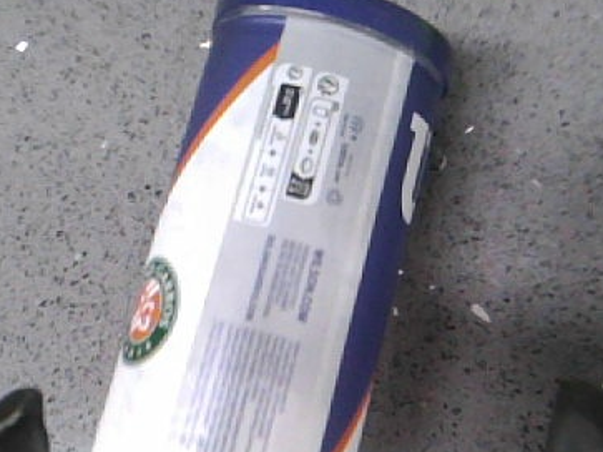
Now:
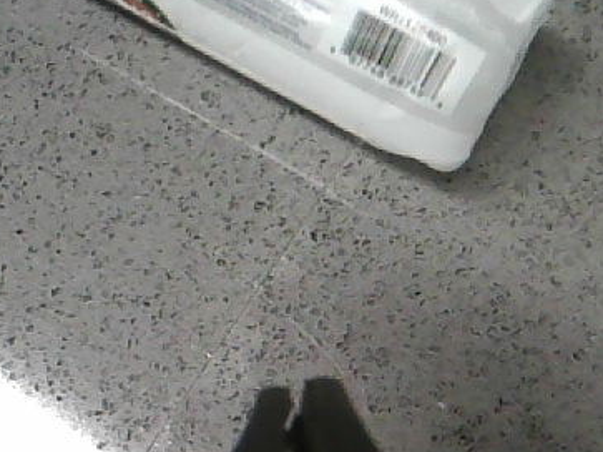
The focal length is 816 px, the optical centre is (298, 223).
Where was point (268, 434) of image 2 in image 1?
on the gripper
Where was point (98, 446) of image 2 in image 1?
out of view
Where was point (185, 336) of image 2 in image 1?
out of view
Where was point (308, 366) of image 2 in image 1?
out of view
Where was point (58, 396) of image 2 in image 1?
out of view
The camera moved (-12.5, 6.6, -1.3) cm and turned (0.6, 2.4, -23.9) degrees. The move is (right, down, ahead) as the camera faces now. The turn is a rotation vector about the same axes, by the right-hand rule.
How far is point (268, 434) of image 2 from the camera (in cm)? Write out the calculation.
In image 1: it moves with the camera, so can't triangulate
Depth by eye ~ 9.6 cm
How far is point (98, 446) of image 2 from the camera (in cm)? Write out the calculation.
In image 1: out of view, so can't triangulate
Depth by eye ~ 26.7 cm
